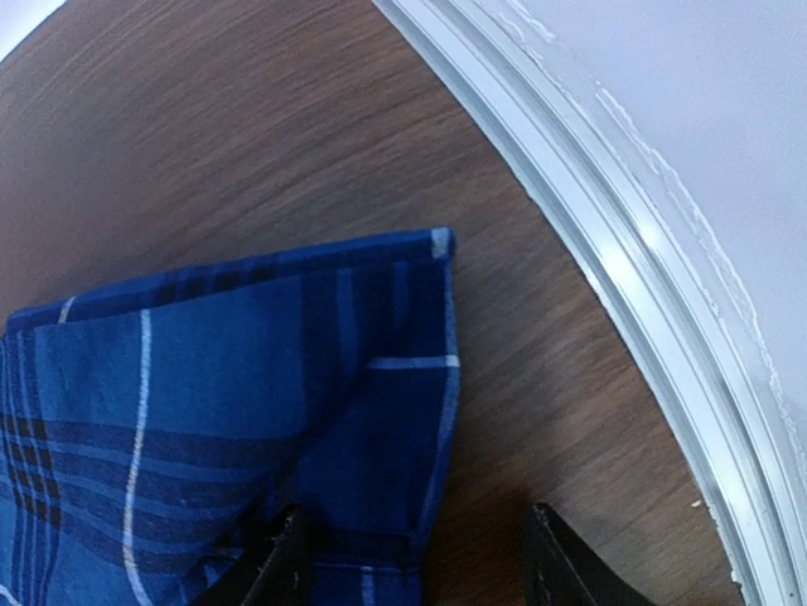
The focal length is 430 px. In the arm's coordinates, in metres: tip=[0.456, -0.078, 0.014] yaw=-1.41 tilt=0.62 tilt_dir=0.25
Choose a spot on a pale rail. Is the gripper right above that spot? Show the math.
Pale rail: pixel (605, 253)
Spot straight below the gripper: (417, 526)
Offset right in the picture ≈ 0.052 m
Offset up in the picture ≈ 0.066 m
Picture right, in the arm's axes = (cos(yaw), sin(yaw)) = (cos(-1.41), sin(-1.41)) = (0.160, -0.987)
Picture up, in the arm's axes = (-sin(yaw), cos(yaw)) = (0.987, 0.160)
Move = offset right × picture right + offset up × picture up = 0.052 × (0.160, -0.987) + 0.066 × (0.987, 0.160) = (0.073, -0.041) m
Target = tip + move = (0.456, -0.078) + (0.073, -0.041) = (0.529, -0.119) m
Distance to move = √(0.073² + (-0.041)²) = 0.084 m
Lined up (within 0.02 m)? 0.084 ≥ 0.02, so no
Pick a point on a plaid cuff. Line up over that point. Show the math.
Plaid cuff: pixel (380, 328)
Spot straight below the gripper: (417, 526)
Offset right in the picture ≈ -0.007 m
Offset up in the picture ≈ 0.049 m
Picture right, in the arm's axes = (cos(yaw), sin(yaw)) = (cos(-1.41), sin(-1.41)) = (0.160, -0.987)
Picture up, in the arm's axes = (-sin(yaw), cos(yaw)) = (0.987, 0.160)
Move = offset right × picture right + offset up × picture up = -0.007 × (0.160, -0.987) + 0.049 × (0.987, 0.160) = (0.047, 0.015) m
Target = tip + move = (0.456, -0.078) + (0.047, 0.015) = (0.503, -0.063) m
Distance to move = √(0.047² + 0.015²) = 0.049 m
Lined up before the move (within 0.02 m)? 0.049 ≥ 0.02, so no
